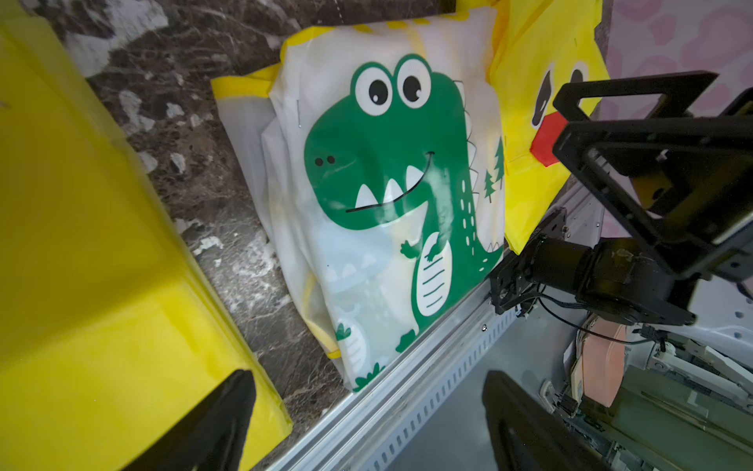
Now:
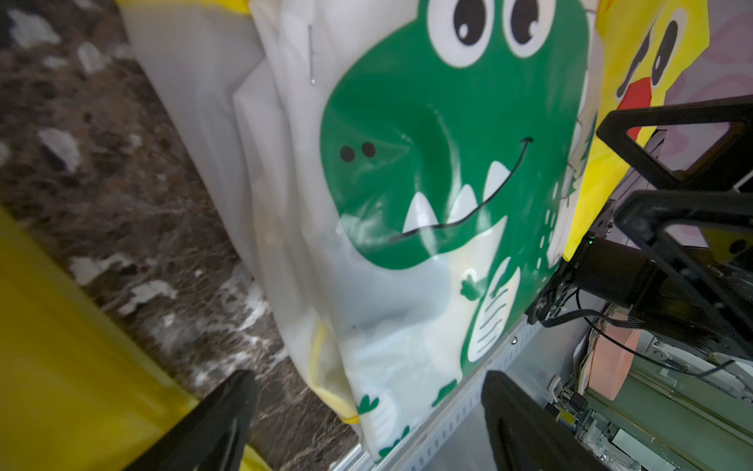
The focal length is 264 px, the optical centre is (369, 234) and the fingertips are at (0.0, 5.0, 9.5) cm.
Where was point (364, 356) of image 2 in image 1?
[337, 291]
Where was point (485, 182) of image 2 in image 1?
[405, 178]
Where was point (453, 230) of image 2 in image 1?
[389, 208]
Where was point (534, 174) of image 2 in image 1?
[443, 174]
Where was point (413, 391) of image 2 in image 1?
[378, 331]
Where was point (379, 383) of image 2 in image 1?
[350, 316]
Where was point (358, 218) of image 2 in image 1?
[327, 198]
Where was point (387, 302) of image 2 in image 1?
[349, 251]
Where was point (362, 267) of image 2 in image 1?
[330, 225]
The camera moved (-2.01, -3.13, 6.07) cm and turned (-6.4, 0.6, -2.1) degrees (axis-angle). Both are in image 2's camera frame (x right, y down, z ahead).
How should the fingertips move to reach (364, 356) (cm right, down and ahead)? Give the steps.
In image 1: (337, 291)
Lens distortion: small
Corrected for the turn = (337, 291) rotated by (6.4, -0.6, 2.1) degrees = (333, 260)
Disparity in y = 260 − 356 = -96 px
Pixels from centre = 260 − 234 = 26 px
Depth = (focal length × move down − pixels from centre × move ahead) / disparity = (264 × (-3.13) − 26 × 6.07) / (-96) = (-826.32 − 157.82) / (-96) = -984.14 / (-96) = 10.3 cm
Right of the camera ≈ -0.2 cm
Down from the camera ≈ 4.4 cm
Offset = (right, down, depth) − fingertips = (-0.2, 4.4, 10.3) − (0.0, 5.0, 9.5) = (-0.2, -0.6, 0.8) cm
Between the fingers? maybe
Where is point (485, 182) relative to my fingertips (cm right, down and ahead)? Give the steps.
In image 1: (405, 178)
Lens distortion: small
Corrected for the turn = (405, 178) rotated by (6.4, -0.6, 2.1) degrees = (406, 148)
Disparity in x = 406 − 485 = -79 px
Pixels from centre = 406 − 369 = 37 px
Depth = (focal length × move right − pixels from centre × move ahead) / disparity = (264 × (-2.01) − 37 × 6.07) / (-79) = (-530.64 − 224.59) / (-79) = -755.23 / (-79) = 9.6 cm
Right of the camera = (x − centre x) × depth / focal length = (485 − 369) × 9.6 / 264 = 4.2 cm
Down from the camera = (y − centre y) × depth / focal length = (182 − 234) × 9.6 / 264 = -1.9 cm
Offset = (right, down, depth) − fingertips = (4.2, -1.9, 9.6) − (0.0, 5.0, 9.5) = (4.2, -6.9, 0.1) cm
Between the fingers? no
